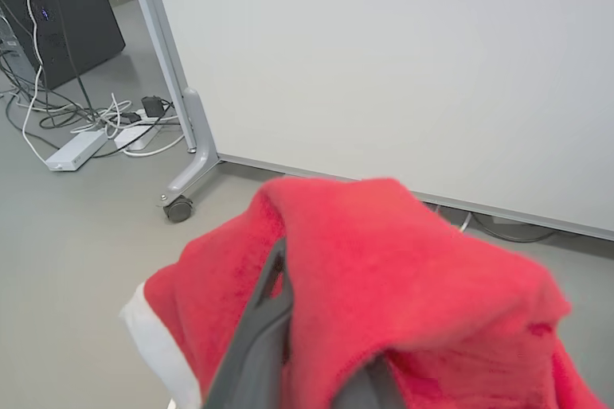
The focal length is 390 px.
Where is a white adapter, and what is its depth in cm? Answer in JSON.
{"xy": [68, 158], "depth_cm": 111.4}
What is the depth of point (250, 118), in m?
0.851
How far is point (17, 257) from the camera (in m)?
0.873
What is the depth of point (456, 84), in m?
0.610
